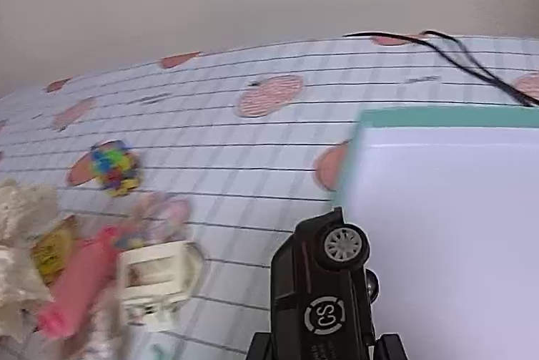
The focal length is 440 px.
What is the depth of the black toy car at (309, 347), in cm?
10.6
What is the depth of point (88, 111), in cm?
51.6
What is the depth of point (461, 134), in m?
0.293
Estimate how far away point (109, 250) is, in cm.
29.2
